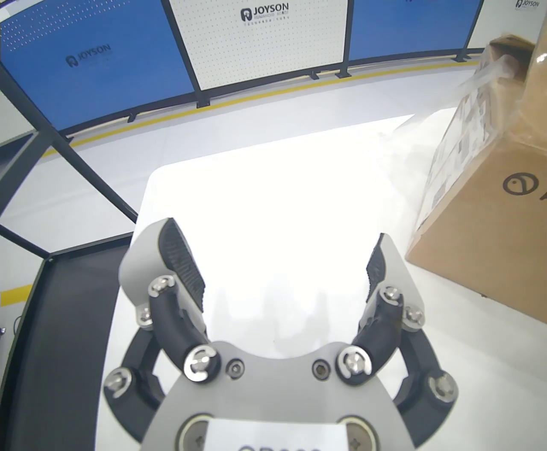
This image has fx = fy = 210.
Prompt: Estimate depth: the spot at <238, 280>. Use cm.
Response: 25.0

Prompt: Determine whether the spot at <194, 231> is located at a distance greater than 10 centimeters from the camera.
Response: yes

Prompt: what depth is the spot at <103, 218> at
Use cm.
Response: 123.2

Prompt: From this vantage point, how far off is the spot at <330, 362>? Use cm.
Response: 6.0

Prompt: Tell me the distance from the viewpoint to the spot at <350, 151>. Use cm.
Response: 36.3

Prompt: Tell me: the spot at <186, 7> or the spot at <64, 332>, which is nearer the camera?
Response: spot at <64, 332>

